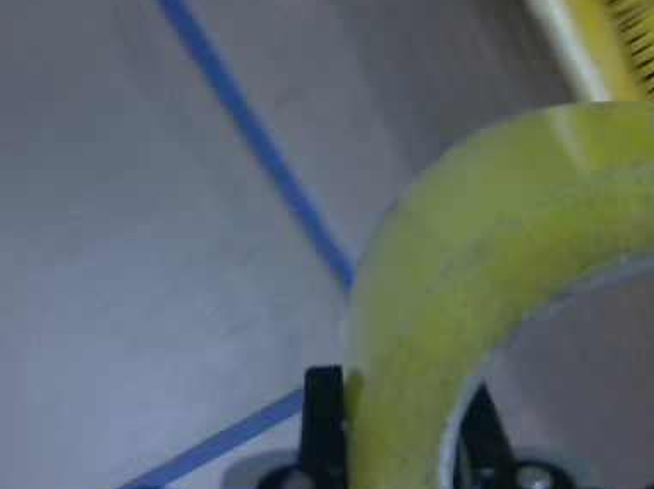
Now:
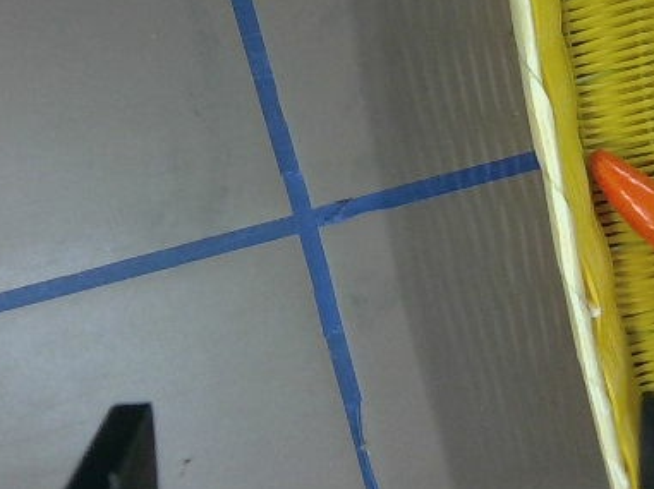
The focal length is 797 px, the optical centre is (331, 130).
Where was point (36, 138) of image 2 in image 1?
[75, 336]
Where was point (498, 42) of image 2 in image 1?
[555, 95]
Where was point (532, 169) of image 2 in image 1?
hidden
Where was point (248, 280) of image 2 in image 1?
hidden
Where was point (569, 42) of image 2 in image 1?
[641, 76]
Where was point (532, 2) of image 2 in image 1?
[593, 70]
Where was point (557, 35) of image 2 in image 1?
[624, 72]
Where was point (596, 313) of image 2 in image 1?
out of view
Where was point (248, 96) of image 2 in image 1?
[290, 231]
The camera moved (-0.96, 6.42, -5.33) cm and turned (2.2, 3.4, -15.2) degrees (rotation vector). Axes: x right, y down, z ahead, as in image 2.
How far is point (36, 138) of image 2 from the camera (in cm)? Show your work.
Match in image 1: (75, 336)
Lens distortion: small
Corrected for the turn = (75, 336) rotated by (-2.2, -3.4, 15.2) degrees = (-31, 290)
Parallax in y = 290 - 138 = 152 px
Pixels from centre = 290 - 130 = 160 px
Depth = (focal length * move down - pixels from centre * move ahead) / parallax = (797 * 6.42 - 160 * (-5.33)) / 152 = (5116.74 - (-852.8)) / 152 = 5969.54 / 152 = 39.3 cm
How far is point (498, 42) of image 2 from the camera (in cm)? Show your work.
Match in image 1: (555, 95)
Lens distortion: small
Corrected for the turn = (555, 95) rotated by (-2.2, -3.4, 15.2) degrees = (503, 178)
Parallax in y = 178 - 42 = 136 px
Pixels from centre = 178 - 130 = 48 px
Depth = (focal length * move down - pixels from centre * move ahead) / parallax = (797 * 6.42 - 48 * (-5.33)) / 136 = (5116.74 - (-255.84)) / 136 = 5372.58 / 136 = 39.5 cm
